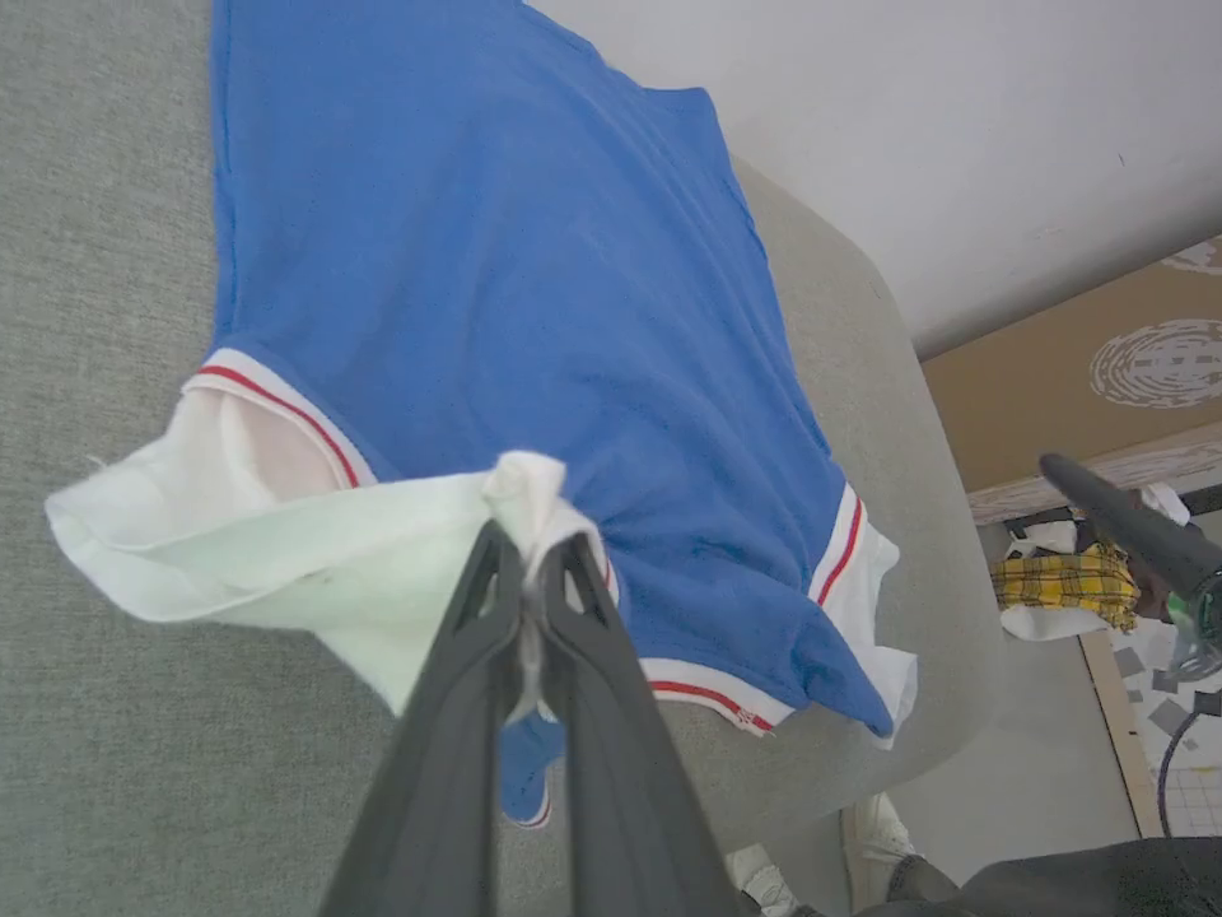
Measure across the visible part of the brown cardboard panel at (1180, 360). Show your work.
Actual size ~ 24.0 cm
Endpoints: (1143, 269), (1208, 426)
Size in the image = sqrt((1208 - 1143)**2 + (426 - 269)**2) = 170 px
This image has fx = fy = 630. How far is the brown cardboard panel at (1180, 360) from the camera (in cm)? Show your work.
Depth = focal length * actual size / size in the image = 630 * 24.0 / 170 = 88.9 cm
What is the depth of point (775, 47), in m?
0.59
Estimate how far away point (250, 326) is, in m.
0.19
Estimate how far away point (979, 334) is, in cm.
116.2
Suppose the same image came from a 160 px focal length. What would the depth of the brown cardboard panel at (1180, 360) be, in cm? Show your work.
Depth = focal length * actual size / size in the image = 160 * 24.0 / 170 = 22.6 cm
